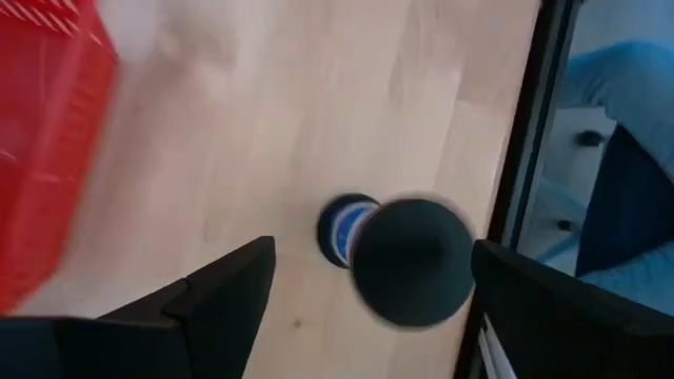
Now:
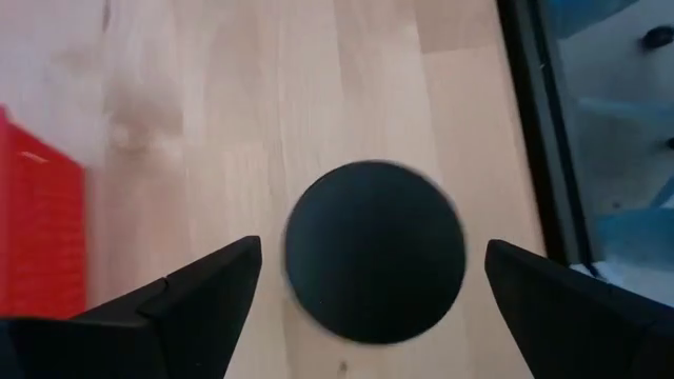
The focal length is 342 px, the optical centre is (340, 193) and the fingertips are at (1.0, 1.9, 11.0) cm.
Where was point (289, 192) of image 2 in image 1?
[309, 166]
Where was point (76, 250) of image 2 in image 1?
[87, 142]
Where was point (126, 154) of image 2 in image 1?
[169, 65]
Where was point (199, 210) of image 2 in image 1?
[223, 148]
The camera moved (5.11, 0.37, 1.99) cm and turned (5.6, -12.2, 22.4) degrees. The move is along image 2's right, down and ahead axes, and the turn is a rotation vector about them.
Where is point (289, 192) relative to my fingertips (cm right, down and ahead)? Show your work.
Same point in image 1: (309, 166)
Lens distortion: small
Corrected for the turn = (309, 166) rotated by (-5.6, 12.2, -22.4) degrees = (379, 198)
Parallax in x = 379 − 289 = 90 px
Pixels from centre = 379 − 340 = 39 px
Depth = (focal length × move right − pixels from centre × move ahead) ÷ parallax = (342 × 5.11 − 39 × 1.99) ÷ 90 = (1747.62 − 77.61) ÷ 90 = 1670.01 ÷ 90 = 18.6 cm
Right of the camera = (x − centre x) × depth ÷ focal length = (289 − 340) × 18.6 ÷ 342 = -2.8 cm
Down from the camera = (y − centre y) × depth ÷ focal length = (192 − 193) × 18.6 ÷ 342 = -0.1 cm
Offset = (right, down, depth) − fingertips = (-2.8, -0.1, 18.6) − (1.0, 1.9, 11.0) = (-3.8, -2.0, 7.6) cm
Would the fingertips close on that exact spot? no
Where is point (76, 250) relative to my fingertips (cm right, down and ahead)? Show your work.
Same point in image 1: (87, 142)
Lens distortion: small
Corrected for the turn = (87, 142) rotated by (-5.6, 12.2, -22.4) degrees = (189, 254)
Parallax in x = 189 − 76 = 113 px
Pixels from centre = 189 − 340 = -151 px
Depth = (focal length × move right − pixels from centre × move ahead) ÷ parallax = (342 × 5.11 − (-151) × 1.99) ÷ 113 = (1747.62 − (-300.49)) ÷ 113 = 2048.11 ÷ 113 = 18.1 cm
Right of the camera ≈ -14.1 cm
Down from the camera ≈ 3.1 cm
Offset = (right, down, depth) − fingertips = (-14.1, 3.1, 18.1) − (1.0, 1.9, 11.0) = (-15.1, 1.2, 7.1) cm
Would the fingertips close on that exact spot? no
